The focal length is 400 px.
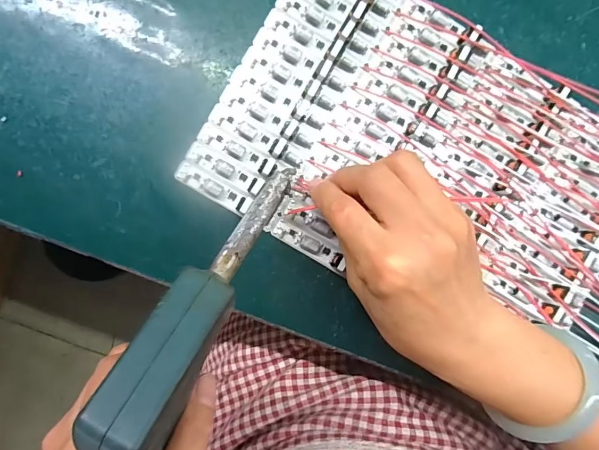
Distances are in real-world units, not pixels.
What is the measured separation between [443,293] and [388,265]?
3.7 cm

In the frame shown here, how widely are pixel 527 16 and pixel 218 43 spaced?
221 mm

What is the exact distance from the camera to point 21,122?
0.249 metres

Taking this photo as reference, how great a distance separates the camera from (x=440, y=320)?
0.702ft

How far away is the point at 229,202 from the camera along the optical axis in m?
0.272

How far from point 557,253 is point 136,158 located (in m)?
0.299

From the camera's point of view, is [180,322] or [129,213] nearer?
[180,322]

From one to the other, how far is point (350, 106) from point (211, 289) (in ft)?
0.562

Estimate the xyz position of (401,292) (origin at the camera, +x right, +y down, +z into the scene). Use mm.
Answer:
(48, 33, 201)

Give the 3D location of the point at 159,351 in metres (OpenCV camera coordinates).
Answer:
(-0.057, 0.051, 0.156)

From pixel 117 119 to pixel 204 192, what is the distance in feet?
0.252

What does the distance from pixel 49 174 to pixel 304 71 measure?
0.609 ft

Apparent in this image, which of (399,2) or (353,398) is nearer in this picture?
(399,2)

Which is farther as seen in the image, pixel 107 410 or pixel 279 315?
pixel 279 315

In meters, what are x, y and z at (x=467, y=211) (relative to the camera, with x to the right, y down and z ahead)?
(0.117, -0.009, 0.299)

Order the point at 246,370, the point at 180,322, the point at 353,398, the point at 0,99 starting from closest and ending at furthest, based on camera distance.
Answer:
the point at 180,322 < the point at 0,99 < the point at 353,398 < the point at 246,370

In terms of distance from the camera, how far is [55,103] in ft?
0.827

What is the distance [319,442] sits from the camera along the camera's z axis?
1.079 ft

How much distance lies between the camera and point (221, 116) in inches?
10.67

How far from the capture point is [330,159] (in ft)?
0.934

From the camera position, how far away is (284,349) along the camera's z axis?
37.8 cm

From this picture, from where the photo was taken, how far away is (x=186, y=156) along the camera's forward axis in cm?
26.8

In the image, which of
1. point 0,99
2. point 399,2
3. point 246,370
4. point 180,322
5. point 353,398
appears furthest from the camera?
point 246,370
